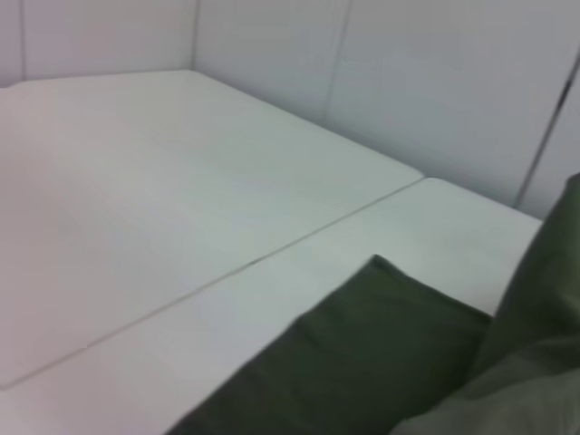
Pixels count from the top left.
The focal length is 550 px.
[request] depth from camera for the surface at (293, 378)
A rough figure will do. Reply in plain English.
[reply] I'd estimate 451 millimetres.
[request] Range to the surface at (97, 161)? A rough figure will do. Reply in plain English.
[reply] Looks like 735 millimetres.
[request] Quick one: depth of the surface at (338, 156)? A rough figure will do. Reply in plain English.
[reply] It's 952 millimetres away.
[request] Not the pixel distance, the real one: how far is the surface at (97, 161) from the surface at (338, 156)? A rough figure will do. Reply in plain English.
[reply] approx 406 millimetres
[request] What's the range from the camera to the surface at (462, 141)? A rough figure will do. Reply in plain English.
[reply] Depth: 954 millimetres.
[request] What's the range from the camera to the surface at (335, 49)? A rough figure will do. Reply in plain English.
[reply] About 1044 millimetres from the camera.
